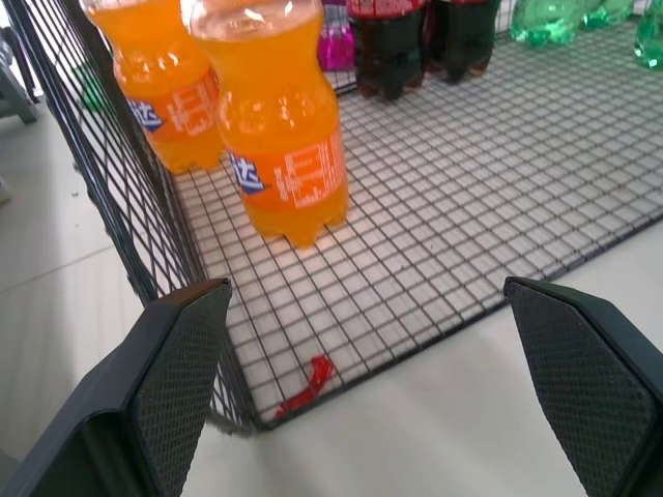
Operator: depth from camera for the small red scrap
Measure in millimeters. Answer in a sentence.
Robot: From the viewpoint of this photo, the small red scrap is 186 millimeters away.
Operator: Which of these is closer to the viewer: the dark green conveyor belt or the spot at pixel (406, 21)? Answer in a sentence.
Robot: No dark green conveyor belt in view, so I can't say.
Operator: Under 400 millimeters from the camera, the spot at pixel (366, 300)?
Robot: Yes
